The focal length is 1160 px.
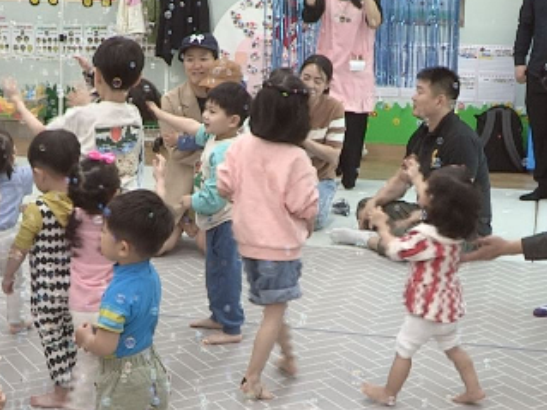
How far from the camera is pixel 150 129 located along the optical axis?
8.75 meters

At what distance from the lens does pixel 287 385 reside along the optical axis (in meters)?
4.24

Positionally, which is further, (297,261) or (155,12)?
(155,12)

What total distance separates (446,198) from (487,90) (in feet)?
16.2

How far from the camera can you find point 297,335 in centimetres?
481

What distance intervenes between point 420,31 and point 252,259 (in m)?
4.84

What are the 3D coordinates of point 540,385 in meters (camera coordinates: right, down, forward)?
(0.96, 0.65, 4.35)

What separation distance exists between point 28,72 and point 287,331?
5662mm

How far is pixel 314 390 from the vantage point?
4.20 meters

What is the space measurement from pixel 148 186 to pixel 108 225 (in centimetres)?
421

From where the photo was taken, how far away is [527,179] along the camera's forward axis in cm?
831

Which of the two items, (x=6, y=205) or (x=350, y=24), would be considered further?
(x=350, y=24)

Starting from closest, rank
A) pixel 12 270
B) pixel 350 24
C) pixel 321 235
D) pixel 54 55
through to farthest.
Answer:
pixel 12 270
pixel 321 235
pixel 350 24
pixel 54 55

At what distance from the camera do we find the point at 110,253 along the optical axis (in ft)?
9.82

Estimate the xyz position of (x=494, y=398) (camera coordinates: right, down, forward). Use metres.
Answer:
(0.77, 0.68, 4.19)

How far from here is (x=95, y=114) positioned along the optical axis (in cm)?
429

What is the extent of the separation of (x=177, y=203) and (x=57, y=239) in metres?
2.02

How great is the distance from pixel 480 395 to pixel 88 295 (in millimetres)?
1445

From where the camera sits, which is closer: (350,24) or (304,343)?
(304,343)

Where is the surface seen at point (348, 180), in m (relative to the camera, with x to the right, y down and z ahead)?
(0.49, -0.16, 7.78)

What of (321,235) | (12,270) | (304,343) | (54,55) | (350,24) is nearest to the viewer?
(12,270)

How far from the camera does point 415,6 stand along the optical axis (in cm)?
844

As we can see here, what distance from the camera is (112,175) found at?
352 centimetres
